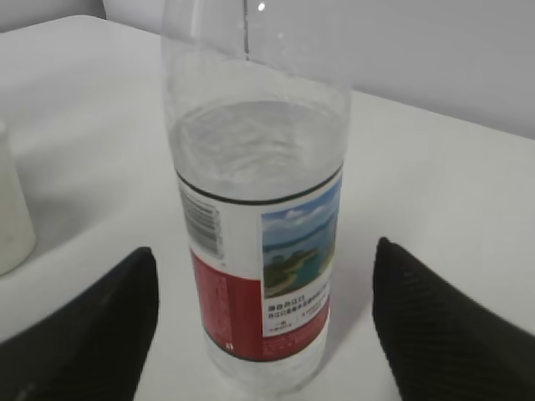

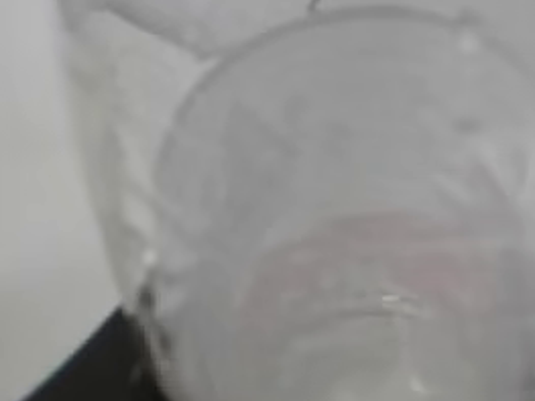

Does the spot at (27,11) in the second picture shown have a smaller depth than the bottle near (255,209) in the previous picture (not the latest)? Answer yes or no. no
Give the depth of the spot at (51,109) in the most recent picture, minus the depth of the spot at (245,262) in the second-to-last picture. 18.1 in
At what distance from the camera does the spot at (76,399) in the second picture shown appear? 3.5 in
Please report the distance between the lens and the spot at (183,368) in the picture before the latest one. 8.9 in
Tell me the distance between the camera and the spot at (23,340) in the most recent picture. 16.8 in
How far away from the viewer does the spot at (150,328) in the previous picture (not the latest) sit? 4.4 in
